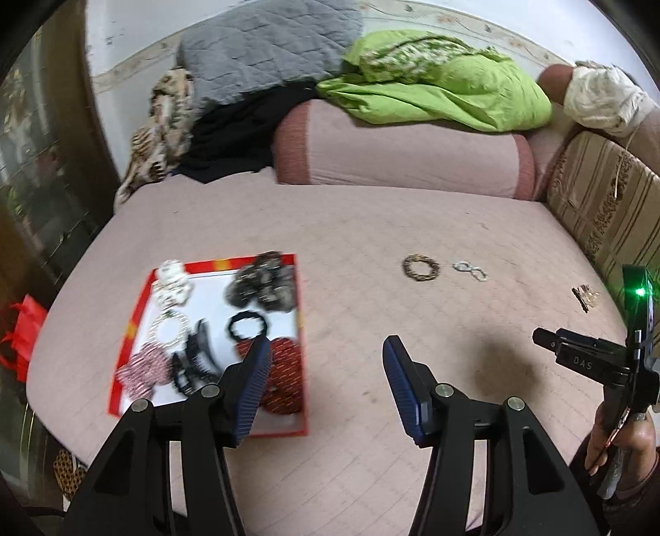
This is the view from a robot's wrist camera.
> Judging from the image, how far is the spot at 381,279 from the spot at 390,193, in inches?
approx. 11.4 in
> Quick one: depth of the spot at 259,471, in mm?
approx. 202 mm
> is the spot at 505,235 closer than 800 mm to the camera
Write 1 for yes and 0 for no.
1
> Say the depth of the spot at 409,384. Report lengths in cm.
approx. 7.9 cm
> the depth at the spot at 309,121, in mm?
approx. 578 mm
